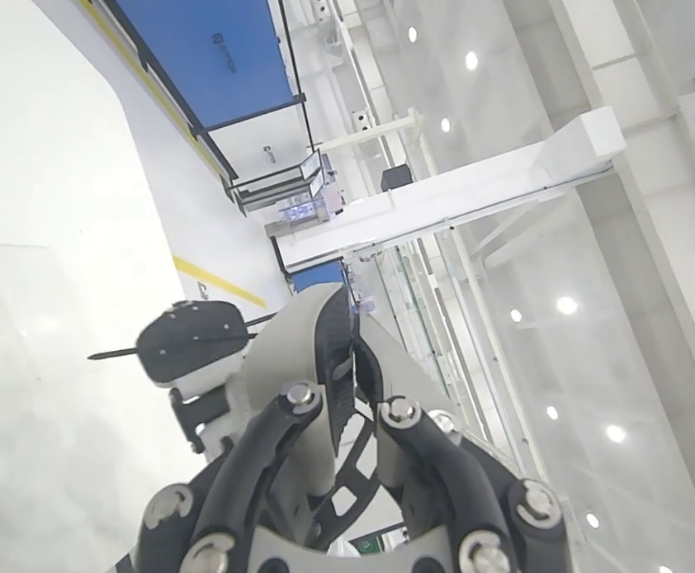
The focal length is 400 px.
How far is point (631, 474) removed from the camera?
3446 mm

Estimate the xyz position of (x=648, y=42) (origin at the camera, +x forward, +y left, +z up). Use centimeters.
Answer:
(251.4, -198.8, 161.2)

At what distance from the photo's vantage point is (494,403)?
4999 millimetres

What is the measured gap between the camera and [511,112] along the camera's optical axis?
11.946 feet

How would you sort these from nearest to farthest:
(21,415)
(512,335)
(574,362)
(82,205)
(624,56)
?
(21,415), (82,205), (624,56), (574,362), (512,335)

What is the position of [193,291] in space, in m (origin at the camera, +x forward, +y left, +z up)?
(1.903, 0.788, -0.033)

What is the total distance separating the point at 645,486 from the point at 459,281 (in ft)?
9.77

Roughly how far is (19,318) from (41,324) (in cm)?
1.8

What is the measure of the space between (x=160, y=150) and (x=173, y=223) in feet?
1.72

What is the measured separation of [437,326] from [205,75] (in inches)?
155.94

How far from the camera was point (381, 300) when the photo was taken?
17.020ft

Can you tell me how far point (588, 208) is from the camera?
3.27 metres

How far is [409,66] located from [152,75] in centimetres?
357.2

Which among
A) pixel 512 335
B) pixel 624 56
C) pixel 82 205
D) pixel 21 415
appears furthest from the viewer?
pixel 512 335

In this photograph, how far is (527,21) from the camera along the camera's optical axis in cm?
325.8

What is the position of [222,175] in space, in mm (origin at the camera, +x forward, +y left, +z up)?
(3389, 1115, 980)

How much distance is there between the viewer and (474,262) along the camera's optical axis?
17.085 feet

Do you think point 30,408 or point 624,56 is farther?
point 624,56

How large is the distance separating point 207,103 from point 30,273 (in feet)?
9.59

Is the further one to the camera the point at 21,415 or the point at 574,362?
the point at 574,362

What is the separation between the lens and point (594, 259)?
10.861 feet

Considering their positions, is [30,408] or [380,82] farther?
[380,82]

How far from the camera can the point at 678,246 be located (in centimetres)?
246.7
